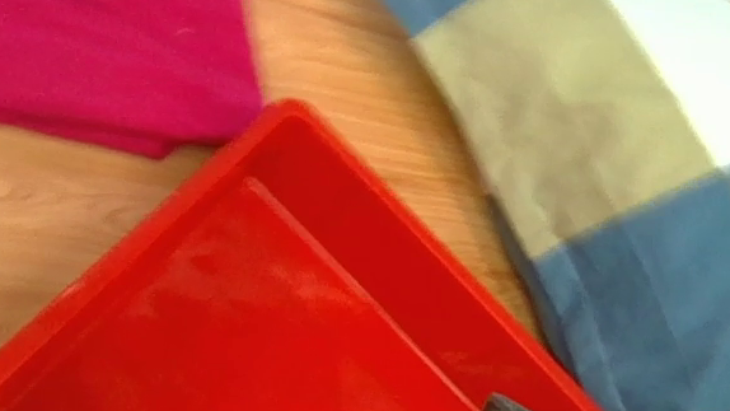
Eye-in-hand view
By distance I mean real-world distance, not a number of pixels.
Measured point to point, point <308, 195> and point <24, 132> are eight inches apart.
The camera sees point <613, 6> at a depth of twenty-six inches.
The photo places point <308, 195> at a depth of twenty-three inches.
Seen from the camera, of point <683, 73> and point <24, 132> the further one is point <683, 73>.
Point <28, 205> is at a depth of nineteen inches.
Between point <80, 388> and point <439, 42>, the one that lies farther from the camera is point <439, 42>.
